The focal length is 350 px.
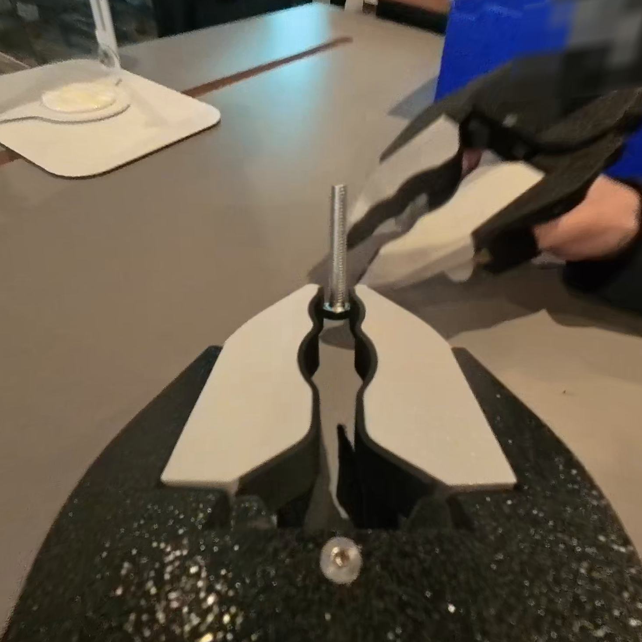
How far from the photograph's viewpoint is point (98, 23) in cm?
36.0

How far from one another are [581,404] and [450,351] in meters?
0.15

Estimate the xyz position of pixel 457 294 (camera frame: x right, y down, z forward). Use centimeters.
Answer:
(9.2, -1.8, 23.1)

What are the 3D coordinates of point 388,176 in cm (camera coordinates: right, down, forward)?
(3.6, -7.7, 18.4)

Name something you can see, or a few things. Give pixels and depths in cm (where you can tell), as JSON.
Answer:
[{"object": "clear stand", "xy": [96, 134]}, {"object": "long threaded silver bolt", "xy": [337, 239], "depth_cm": 11.5}]

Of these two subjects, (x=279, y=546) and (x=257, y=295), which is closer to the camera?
(x=279, y=546)

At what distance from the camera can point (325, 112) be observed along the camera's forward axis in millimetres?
387

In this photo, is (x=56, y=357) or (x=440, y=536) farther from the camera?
(x=56, y=357)

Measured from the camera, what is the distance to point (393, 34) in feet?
1.95

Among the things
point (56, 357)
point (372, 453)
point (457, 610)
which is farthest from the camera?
point (56, 357)

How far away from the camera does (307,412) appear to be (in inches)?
3.04

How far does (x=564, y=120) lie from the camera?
0.15 m

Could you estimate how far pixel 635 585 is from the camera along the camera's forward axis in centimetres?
5.0

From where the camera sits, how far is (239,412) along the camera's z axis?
0.255 ft

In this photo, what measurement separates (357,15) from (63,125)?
607 millimetres

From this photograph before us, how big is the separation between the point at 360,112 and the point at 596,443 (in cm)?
38.5

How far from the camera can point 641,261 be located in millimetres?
206

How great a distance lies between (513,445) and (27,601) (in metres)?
0.08
